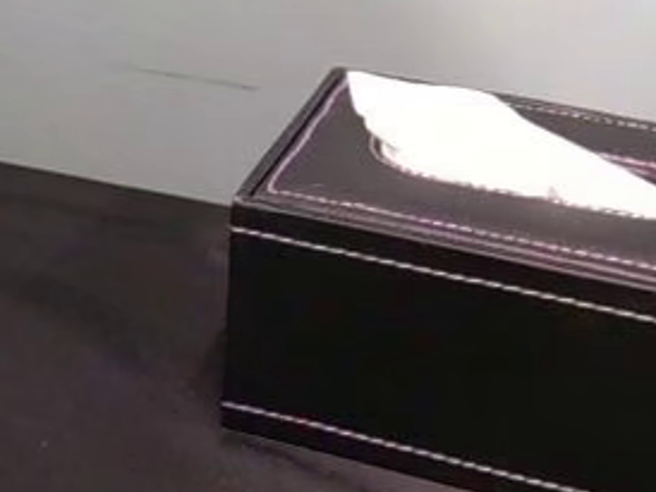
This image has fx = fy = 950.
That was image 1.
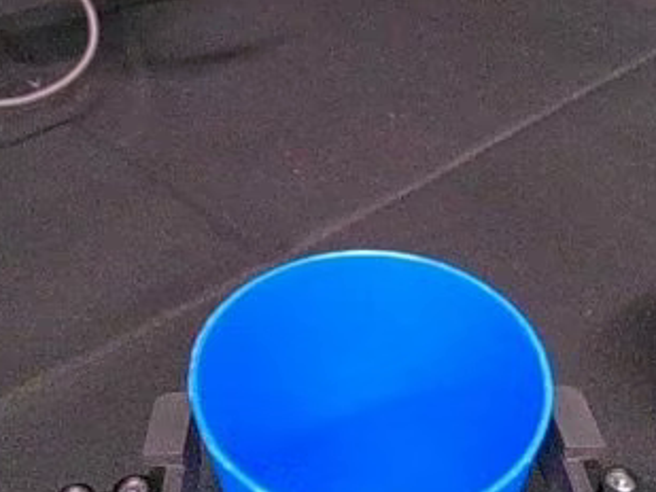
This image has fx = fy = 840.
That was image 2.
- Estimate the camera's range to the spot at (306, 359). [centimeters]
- approx. 18.3 centimetres
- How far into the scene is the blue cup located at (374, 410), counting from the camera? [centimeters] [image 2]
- approx. 19.1 centimetres
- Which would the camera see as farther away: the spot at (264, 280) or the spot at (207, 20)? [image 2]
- the spot at (207, 20)
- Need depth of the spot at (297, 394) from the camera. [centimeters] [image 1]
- approx. 32.3 centimetres
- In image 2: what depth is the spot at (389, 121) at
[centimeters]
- approx. 37.6 centimetres
